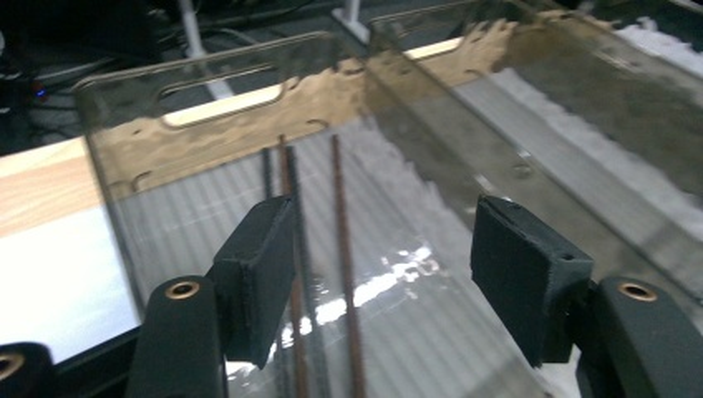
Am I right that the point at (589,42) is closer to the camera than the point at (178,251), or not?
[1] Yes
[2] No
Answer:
[2]
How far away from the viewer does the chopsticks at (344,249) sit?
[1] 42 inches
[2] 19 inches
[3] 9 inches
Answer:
[3]
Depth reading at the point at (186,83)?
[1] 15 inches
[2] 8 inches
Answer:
[2]
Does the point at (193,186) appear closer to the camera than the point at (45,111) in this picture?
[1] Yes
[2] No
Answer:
[1]
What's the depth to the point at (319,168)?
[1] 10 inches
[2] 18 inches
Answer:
[1]
